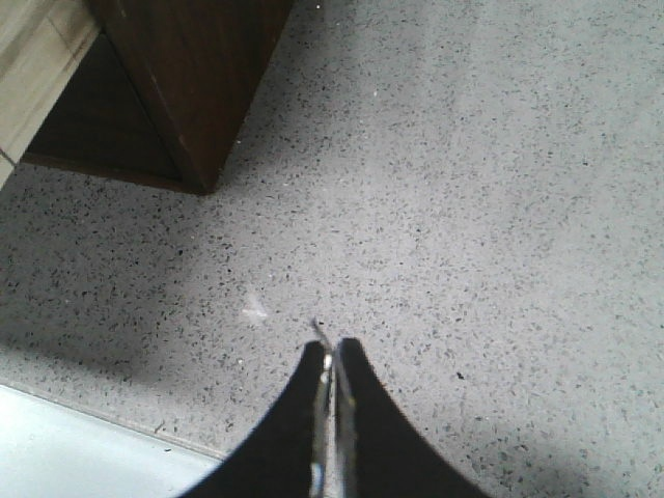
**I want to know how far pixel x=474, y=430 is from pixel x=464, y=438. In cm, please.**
0.6 cm

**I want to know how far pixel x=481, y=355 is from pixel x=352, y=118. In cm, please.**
16.7 cm

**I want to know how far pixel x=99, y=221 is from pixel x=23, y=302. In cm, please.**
5.9 cm

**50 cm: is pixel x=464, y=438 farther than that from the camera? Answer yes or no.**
No

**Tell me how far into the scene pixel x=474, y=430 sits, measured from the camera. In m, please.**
0.235 m

